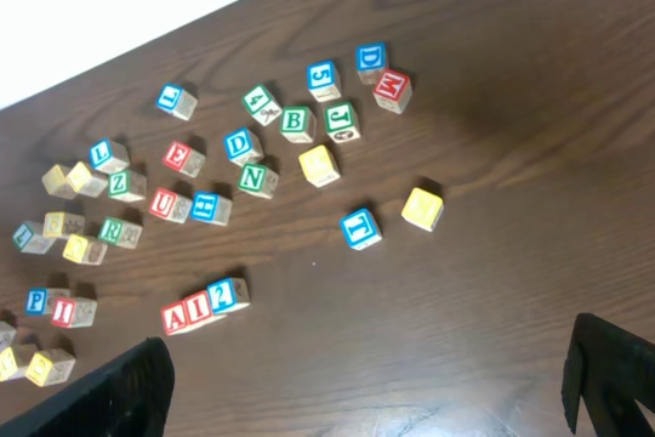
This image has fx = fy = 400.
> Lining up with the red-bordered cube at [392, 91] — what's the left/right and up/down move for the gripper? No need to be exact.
The move is 3 centimeters right and 2 centimeters up.
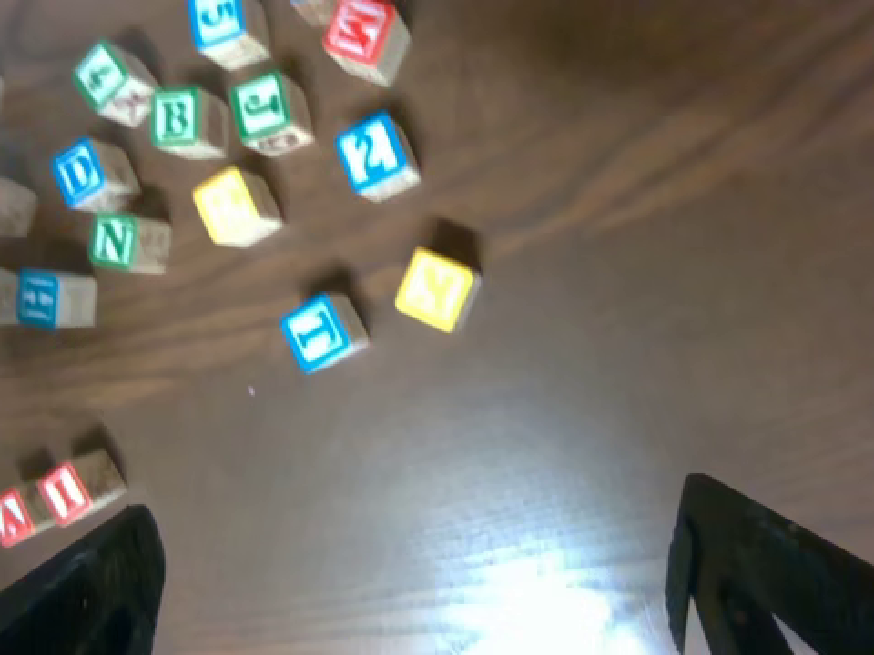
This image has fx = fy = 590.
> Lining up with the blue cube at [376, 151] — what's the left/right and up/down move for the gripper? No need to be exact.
The move is 1 centimeter left and 3 centimeters up.
